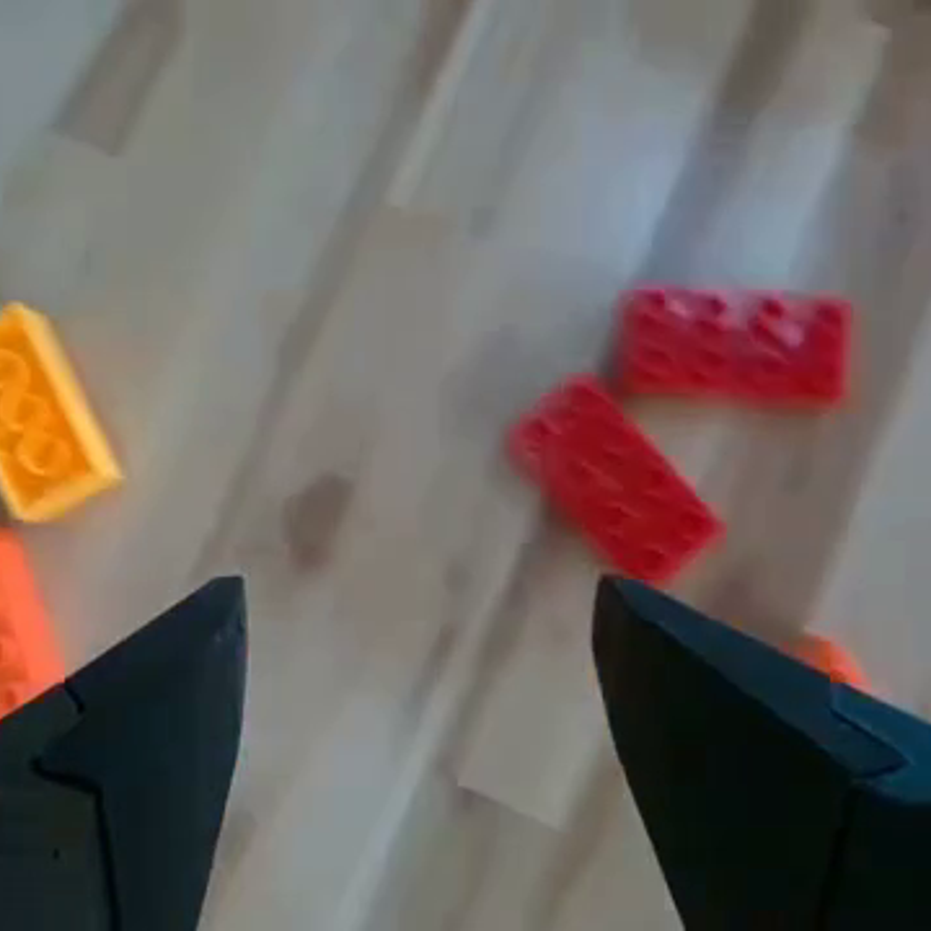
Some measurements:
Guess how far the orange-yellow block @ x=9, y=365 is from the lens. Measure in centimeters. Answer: 27.4cm.
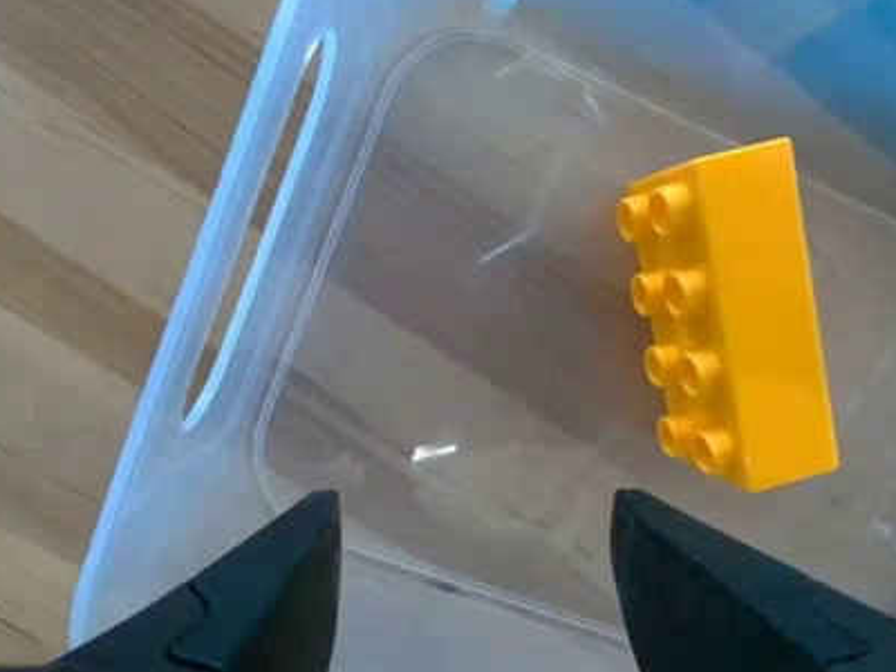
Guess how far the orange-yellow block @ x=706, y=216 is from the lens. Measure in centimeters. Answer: 13.1cm.
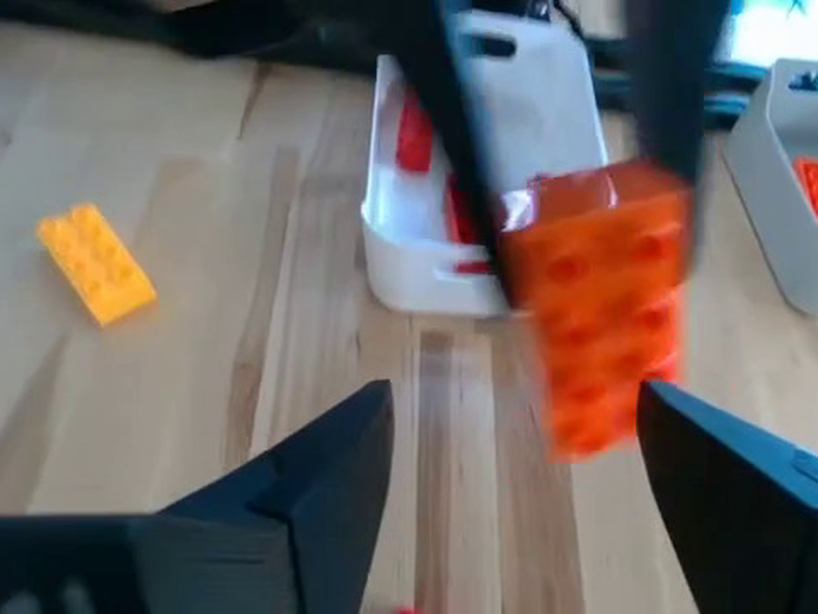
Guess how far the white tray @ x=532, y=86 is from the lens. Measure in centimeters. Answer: 42.7cm.
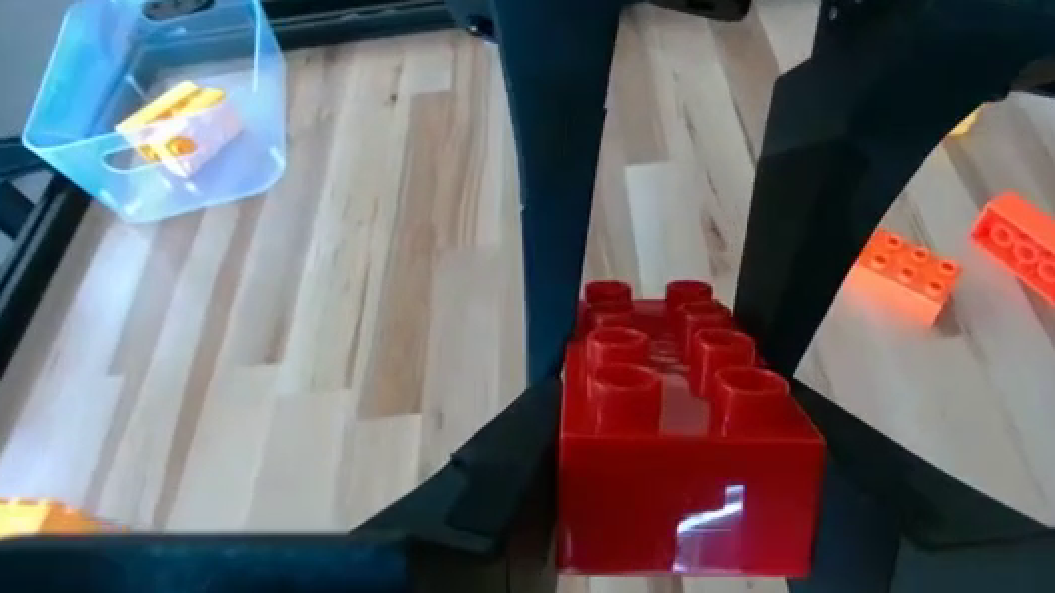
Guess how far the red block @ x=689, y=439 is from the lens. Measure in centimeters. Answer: 7.5cm.
